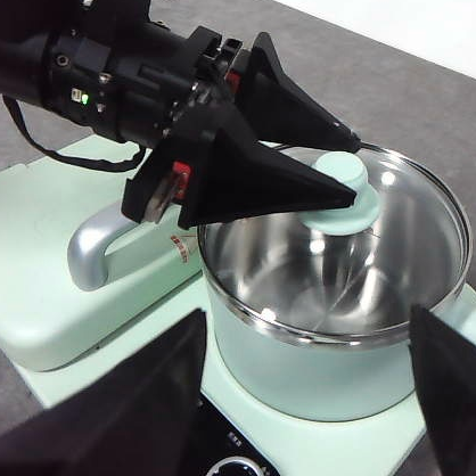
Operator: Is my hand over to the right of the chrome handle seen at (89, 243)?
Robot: yes
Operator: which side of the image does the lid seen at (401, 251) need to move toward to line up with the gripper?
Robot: left
